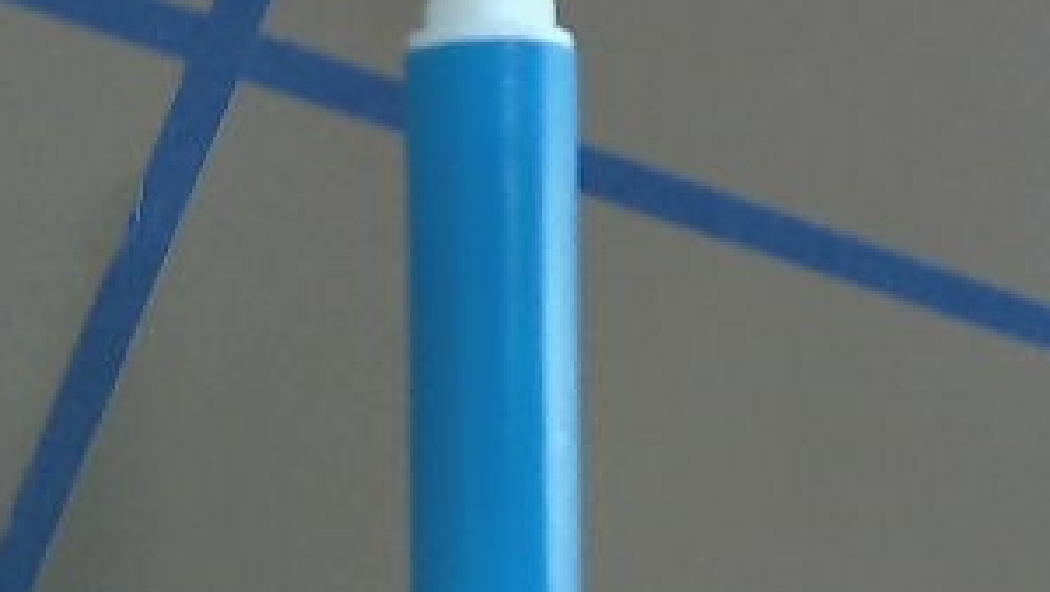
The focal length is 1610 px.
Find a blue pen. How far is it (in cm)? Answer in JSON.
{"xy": [488, 54], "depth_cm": 12.1}
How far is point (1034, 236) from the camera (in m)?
0.35
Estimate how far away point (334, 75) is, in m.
0.31
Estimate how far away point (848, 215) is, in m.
0.34
